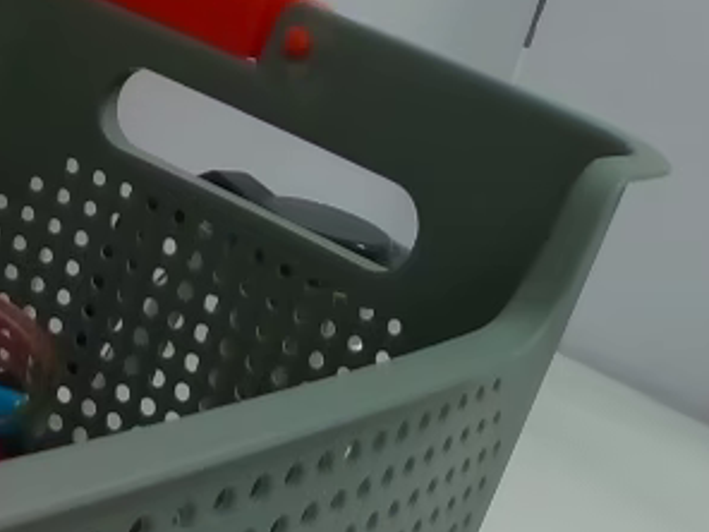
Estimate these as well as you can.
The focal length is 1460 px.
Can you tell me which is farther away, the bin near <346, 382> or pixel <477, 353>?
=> Pixel <477, 353>.
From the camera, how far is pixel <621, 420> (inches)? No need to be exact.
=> 31 inches.
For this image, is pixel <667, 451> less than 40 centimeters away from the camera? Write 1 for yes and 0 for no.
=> 0
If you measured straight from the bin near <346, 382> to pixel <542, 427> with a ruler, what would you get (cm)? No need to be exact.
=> 51 centimeters.
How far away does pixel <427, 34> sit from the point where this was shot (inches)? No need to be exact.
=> 30 inches.
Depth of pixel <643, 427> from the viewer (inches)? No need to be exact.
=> 31 inches.
